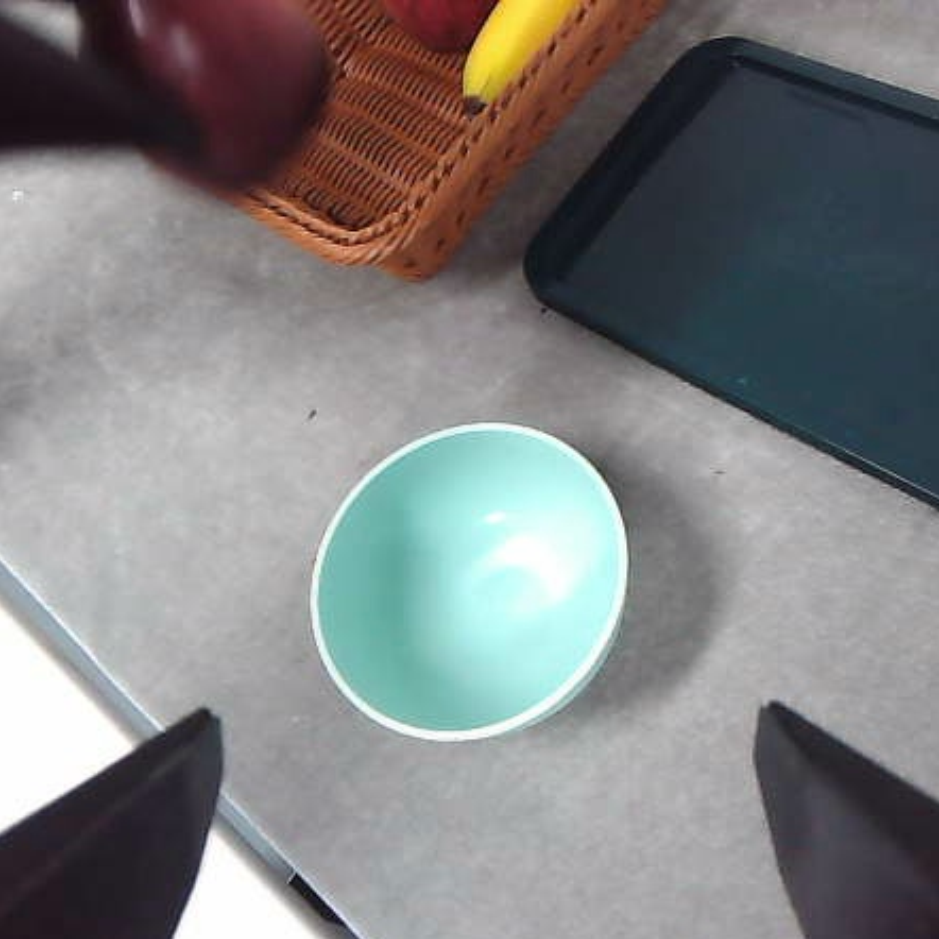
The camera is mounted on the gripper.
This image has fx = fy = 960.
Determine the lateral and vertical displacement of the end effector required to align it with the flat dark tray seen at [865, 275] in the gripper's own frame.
The planar move that aligns the end effector with the flat dark tray seen at [865, 275] is 15.5 centimeters right and 1.8 centimeters up.
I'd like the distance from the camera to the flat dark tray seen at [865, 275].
In camera coordinates, the flat dark tray seen at [865, 275] has a depth of 39.5 centimeters.
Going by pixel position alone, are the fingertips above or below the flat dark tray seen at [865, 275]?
The fingertips appear below the flat dark tray seen at [865, 275] in the photo.
